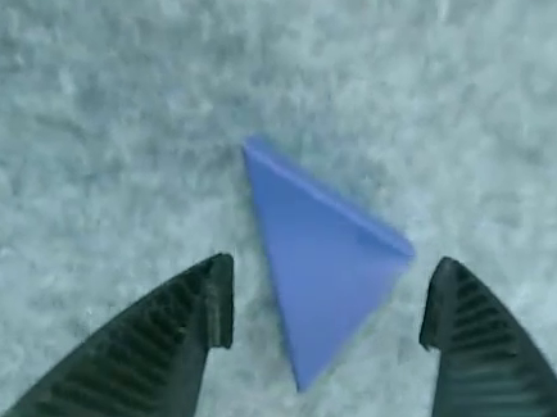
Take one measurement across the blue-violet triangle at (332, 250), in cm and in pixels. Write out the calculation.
Real size ≈ 3.1 cm
Endpoints: (270, 265), (402, 234)
Apparent size = √((402 - 270)² + (265 - 234)²) = 136 px
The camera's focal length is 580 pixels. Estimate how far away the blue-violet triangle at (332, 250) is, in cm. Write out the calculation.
Depth = focal length × real size / apparent size = 580 × 3.1 / 136 = 13.2 cm
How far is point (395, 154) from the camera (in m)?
0.134
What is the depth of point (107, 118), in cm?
13.5
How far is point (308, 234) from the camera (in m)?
0.130
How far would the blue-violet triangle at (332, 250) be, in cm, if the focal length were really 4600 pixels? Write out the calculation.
Depth = focal length × real size / apparent size = 4600 × 3.1 / 136 = 104.9 cm
